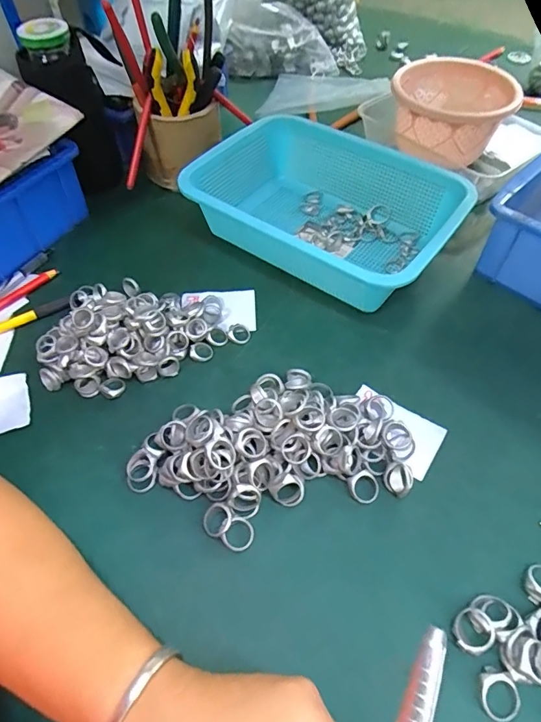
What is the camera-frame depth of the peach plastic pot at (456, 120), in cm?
56.4
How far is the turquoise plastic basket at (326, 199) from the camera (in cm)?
49.2
